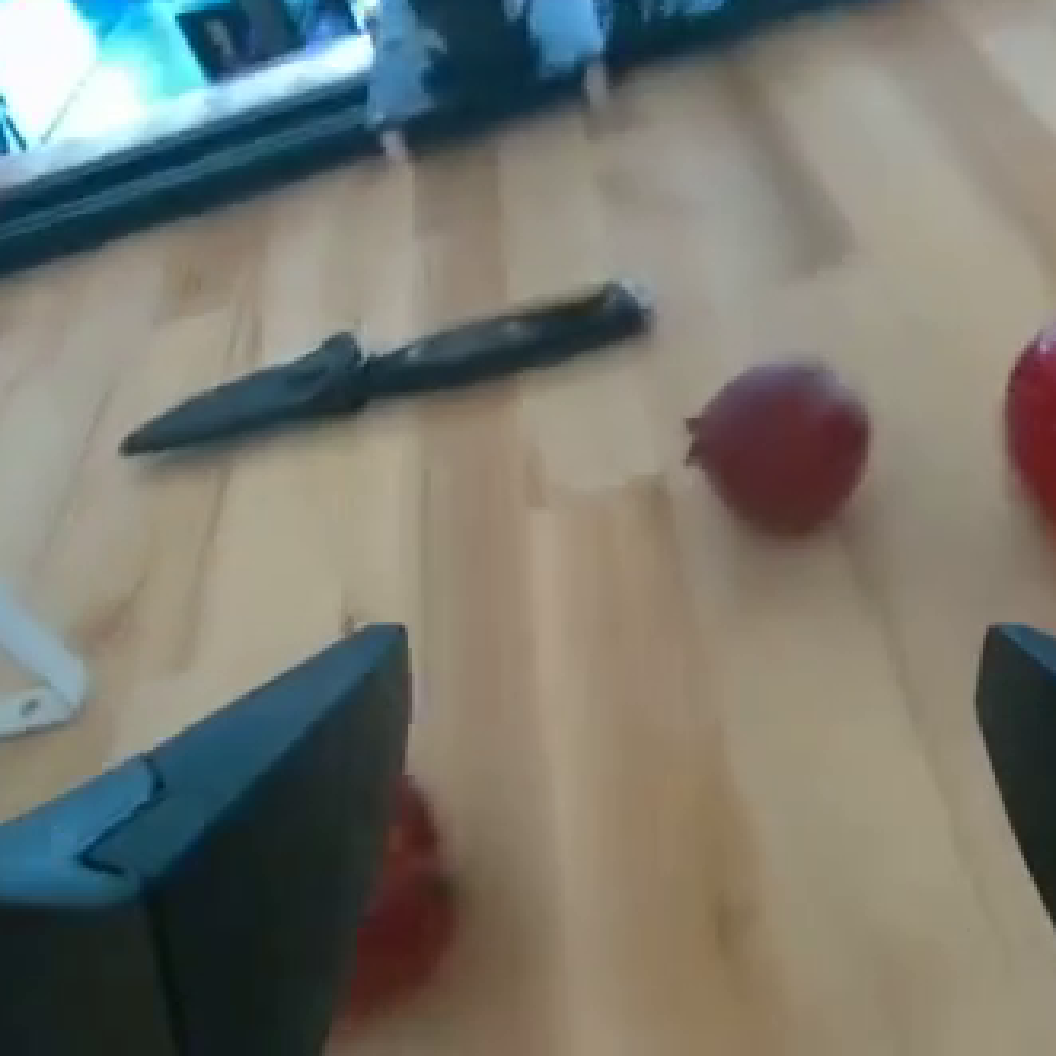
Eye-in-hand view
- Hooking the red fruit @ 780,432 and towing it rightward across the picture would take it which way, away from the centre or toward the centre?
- away from the centre
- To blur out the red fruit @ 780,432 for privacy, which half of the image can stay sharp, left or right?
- left
